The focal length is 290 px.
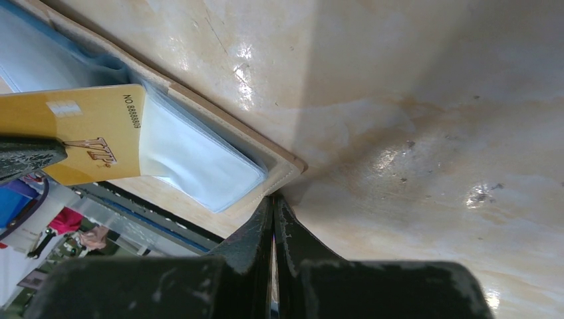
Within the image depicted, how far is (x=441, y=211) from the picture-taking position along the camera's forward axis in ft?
0.323

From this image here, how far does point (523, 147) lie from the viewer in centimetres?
6.6

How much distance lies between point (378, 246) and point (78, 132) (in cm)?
14.8

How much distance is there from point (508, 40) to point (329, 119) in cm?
4.5

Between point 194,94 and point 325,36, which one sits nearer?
point 325,36

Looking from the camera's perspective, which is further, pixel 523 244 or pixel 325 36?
pixel 523 244

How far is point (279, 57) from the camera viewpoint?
75mm

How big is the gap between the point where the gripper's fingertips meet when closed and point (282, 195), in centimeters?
0.9

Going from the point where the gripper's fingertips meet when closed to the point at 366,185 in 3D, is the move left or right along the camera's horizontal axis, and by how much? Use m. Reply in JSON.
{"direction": "right", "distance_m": 0.035}

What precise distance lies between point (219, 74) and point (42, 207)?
3.485ft

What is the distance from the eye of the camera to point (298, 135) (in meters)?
0.099

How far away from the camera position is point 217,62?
0.284ft

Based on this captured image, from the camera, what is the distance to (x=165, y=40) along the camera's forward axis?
0.088 m

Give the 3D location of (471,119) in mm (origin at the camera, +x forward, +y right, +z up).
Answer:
(66, 44, 10)

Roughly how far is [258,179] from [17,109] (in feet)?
0.296

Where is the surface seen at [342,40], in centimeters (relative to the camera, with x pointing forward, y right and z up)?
(6.4, 1.4, 2.7)

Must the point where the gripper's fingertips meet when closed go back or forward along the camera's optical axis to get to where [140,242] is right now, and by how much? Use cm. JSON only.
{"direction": "forward", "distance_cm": 56.2}

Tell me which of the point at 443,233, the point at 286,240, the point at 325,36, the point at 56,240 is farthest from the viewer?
the point at 56,240

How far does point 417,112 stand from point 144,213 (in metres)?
0.374

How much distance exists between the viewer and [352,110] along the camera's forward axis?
7.9 centimetres

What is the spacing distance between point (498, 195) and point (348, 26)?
65mm

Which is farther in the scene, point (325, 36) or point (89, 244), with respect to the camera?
point (89, 244)

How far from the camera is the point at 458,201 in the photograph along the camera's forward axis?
9.1 cm

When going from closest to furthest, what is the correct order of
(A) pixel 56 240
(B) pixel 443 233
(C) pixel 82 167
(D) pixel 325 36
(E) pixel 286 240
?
(D) pixel 325 36, (E) pixel 286 240, (B) pixel 443 233, (C) pixel 82 167, (A) pixel 56 240

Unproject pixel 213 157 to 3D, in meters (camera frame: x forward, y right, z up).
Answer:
(0.124, -0.030, 0.002)

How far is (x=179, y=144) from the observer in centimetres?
12.6

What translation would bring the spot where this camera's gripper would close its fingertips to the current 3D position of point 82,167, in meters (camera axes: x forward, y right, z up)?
(0.001, -0.101, 0.017)
